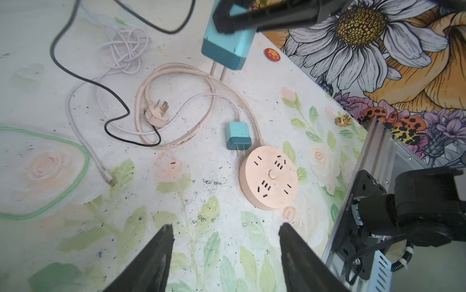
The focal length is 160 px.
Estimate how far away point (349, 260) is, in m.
0.278
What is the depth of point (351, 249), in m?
0.286
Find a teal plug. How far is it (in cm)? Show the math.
Position in the image: (237, 130)
Opposite edges: (237, 121), (239, 149)
Size in pixels = sqrt((239 - 237)^2 + (149 - 121)^2) = 28 px
Real size: about 4.9 cm
Depth = focal length * real size / size in pixels = 160 * 4.9 / 28 = 28.0 cm
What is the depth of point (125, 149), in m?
0.254
